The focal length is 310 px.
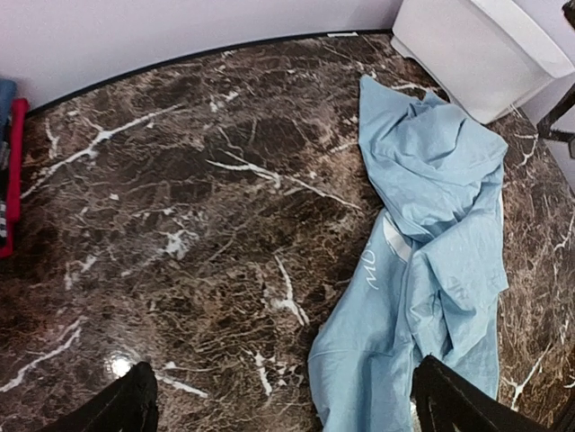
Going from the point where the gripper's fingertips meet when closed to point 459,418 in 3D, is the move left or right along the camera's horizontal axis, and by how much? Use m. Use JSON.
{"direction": "right", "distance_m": 0.047}

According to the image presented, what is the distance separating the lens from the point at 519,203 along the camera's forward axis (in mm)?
381

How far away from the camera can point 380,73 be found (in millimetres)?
424

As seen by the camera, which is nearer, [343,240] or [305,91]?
[343,240]

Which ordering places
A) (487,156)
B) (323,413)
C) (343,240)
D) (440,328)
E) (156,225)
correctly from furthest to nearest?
1. (487,156)
2. (343,240)
3. (156,225)
4. (440,328)
5. (323,413)

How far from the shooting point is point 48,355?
0.214 metres

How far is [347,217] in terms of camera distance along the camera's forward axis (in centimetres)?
31.9

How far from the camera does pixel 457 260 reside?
0.263 meters

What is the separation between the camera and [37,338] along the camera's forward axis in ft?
0.712

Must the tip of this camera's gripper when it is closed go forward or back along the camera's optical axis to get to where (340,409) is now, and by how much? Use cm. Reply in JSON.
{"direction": "forward", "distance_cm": 12.3}

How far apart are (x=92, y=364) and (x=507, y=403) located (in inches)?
18.30

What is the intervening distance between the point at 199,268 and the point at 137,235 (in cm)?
7.0

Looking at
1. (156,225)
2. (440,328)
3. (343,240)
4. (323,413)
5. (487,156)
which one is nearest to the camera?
(323,413)

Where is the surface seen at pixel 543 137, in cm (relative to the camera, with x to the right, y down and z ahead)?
(55.7, -16.8, 47.1)

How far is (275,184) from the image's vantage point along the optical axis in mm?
319

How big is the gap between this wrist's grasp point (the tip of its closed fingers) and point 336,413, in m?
0.166

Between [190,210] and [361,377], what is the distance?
0.221 m

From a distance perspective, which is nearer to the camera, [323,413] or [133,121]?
[323,413]

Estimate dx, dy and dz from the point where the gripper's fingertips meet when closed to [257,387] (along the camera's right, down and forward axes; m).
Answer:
(-0.022, 0.095, 0.150)

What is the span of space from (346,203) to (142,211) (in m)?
0.211

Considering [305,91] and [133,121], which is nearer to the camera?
[133,121]

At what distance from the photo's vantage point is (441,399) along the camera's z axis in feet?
0.236

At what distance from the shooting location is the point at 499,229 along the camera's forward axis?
30.5 centimetres

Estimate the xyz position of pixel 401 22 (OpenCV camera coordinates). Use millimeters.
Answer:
(201, -321, 413)

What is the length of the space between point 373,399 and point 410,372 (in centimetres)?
3.8

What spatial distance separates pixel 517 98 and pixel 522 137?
0.183m

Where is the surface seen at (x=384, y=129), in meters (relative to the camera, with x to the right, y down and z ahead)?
(0.132, -0.110, 0.362)
